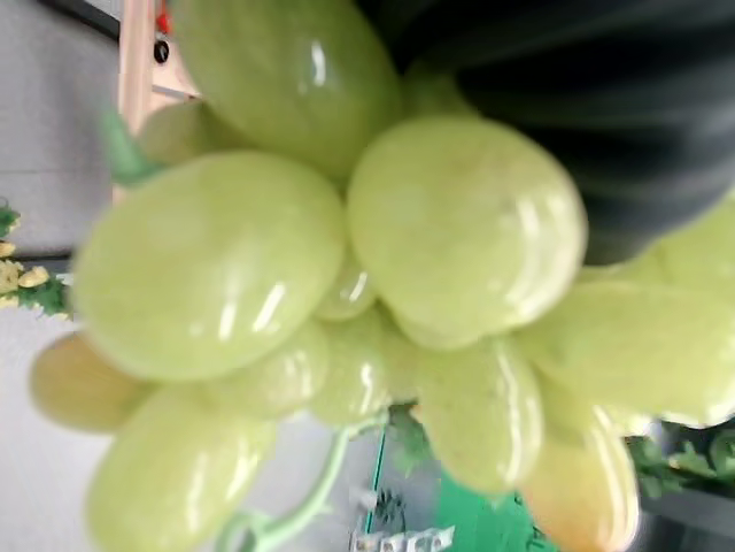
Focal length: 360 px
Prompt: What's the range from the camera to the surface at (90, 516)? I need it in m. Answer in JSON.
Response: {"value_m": 0.064}

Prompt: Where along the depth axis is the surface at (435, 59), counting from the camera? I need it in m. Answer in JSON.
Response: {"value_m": 0.056}

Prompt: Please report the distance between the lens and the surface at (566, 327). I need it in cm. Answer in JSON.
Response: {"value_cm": 6.6}

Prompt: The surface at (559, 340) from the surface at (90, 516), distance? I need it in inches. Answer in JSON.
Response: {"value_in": 3.6}

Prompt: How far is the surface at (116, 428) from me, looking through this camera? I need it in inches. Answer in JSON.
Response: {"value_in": 2.8}

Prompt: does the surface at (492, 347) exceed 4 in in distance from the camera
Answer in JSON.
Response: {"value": false}

